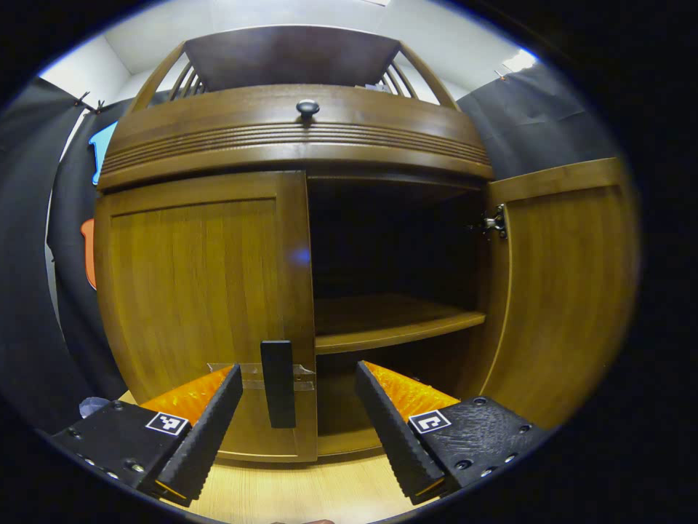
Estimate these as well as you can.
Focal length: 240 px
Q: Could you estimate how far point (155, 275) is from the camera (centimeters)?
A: Close to 18.0 centimeters.
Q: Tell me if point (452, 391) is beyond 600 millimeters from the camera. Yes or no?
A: No
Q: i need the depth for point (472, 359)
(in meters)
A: Roughly 0.304 meters from the viewpoint.
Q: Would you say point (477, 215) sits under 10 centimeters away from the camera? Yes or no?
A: No
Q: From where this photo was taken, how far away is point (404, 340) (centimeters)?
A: Somewhere near 26.0 centimeters.
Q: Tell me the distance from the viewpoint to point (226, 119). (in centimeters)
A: That's 18.8 centimeters.
